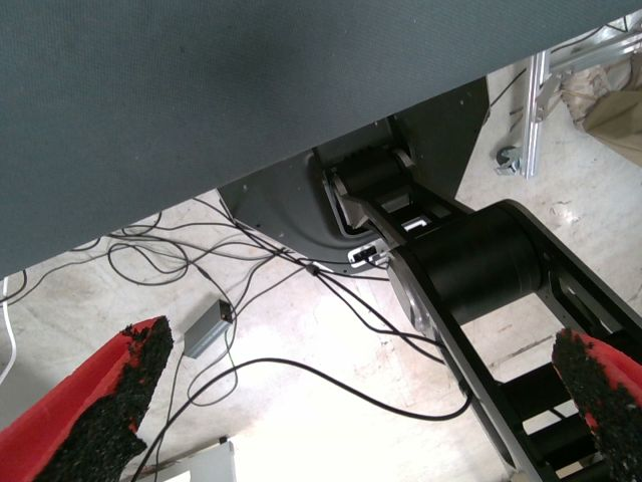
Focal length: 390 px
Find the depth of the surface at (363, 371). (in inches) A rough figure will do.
Around 76 inches
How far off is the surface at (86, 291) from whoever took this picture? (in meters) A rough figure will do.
Around 1.28 meters
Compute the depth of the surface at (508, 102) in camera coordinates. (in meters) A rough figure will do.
Around 1.28 meters
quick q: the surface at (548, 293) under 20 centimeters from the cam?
Nope
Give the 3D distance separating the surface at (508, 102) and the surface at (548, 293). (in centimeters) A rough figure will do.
Around 102 centimeters
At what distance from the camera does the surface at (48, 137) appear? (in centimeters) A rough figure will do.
Around 14 centimeters
